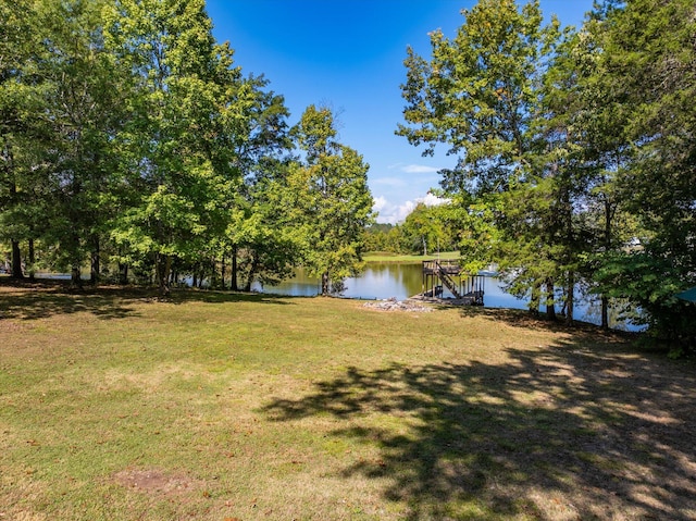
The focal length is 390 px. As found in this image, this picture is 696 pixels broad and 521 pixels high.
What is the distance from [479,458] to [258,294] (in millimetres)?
17458

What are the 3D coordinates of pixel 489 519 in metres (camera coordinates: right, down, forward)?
(1.12, 2.05, 3.11)

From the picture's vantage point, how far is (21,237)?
1277 centimetres

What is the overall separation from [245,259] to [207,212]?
34.7ft

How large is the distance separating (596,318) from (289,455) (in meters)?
25.1

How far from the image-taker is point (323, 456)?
4051 millimetres

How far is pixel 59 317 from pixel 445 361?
31.0 ft

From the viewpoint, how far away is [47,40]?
1379 centimetres

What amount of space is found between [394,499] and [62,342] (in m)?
7.31

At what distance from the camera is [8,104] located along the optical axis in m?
11.2

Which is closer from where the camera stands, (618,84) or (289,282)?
(618,84)

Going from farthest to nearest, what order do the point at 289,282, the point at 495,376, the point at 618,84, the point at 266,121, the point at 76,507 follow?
the point at 289,282 → the point at 266,121 → the point at 618,84 → the point at 495,376 → the point at 76,507

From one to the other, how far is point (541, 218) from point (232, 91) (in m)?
15.5

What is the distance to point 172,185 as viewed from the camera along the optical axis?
13.5 m

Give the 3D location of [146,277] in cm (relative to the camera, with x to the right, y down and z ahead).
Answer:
(-1235, 106, 2406)

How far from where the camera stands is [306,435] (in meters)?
4.51

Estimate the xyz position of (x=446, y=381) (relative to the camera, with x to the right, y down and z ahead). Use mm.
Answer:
(1666, 2044, 6656)

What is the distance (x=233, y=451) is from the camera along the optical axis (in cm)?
405

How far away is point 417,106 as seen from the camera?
16500mm

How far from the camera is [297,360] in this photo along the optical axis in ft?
24.4

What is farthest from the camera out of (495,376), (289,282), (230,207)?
(289,282)

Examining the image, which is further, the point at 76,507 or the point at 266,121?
the point at 266,121

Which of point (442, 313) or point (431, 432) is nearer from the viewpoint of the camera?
point (431, 432)
